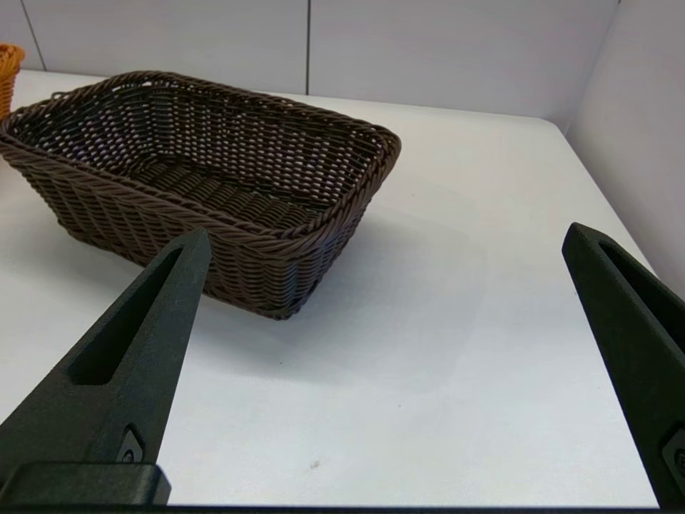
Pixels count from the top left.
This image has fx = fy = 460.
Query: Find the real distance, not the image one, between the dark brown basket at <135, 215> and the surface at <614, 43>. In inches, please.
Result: They're about 24.2 in apart.
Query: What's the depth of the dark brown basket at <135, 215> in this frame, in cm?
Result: Close to 32.5 cm.
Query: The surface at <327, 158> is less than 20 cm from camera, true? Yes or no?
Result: no
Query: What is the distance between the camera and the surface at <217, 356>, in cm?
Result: 31.7 cm.
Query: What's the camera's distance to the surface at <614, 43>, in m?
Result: 0.590 m from the camera.
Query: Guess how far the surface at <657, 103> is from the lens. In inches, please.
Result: I'd say 19.4 in.
